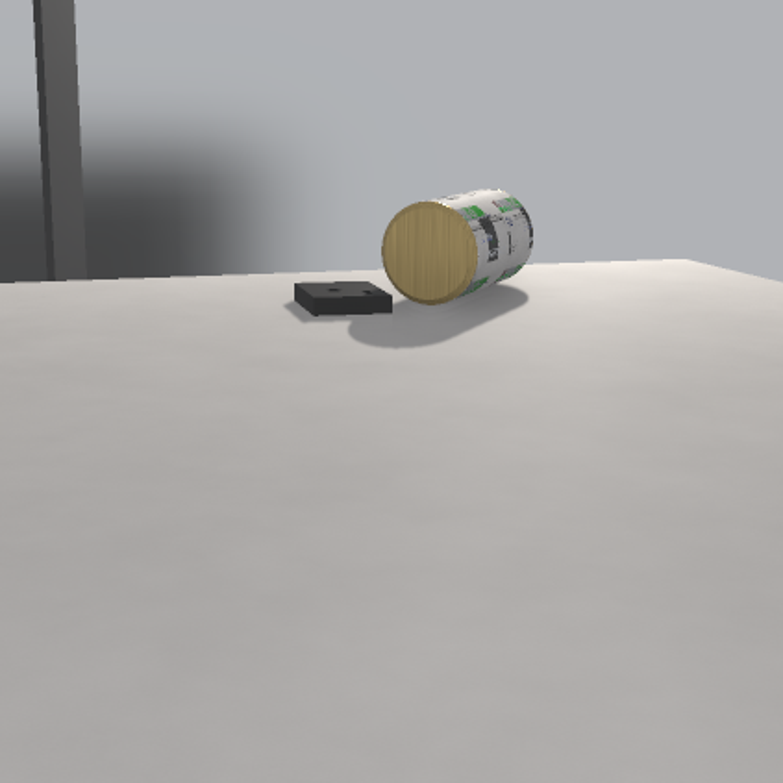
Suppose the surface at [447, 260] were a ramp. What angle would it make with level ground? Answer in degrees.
90
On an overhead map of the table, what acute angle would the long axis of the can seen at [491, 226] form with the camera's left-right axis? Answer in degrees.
66
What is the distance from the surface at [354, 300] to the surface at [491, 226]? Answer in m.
0.113
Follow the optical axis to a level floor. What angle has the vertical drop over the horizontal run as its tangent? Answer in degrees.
13
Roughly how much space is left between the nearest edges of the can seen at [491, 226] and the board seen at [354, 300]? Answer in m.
0.010
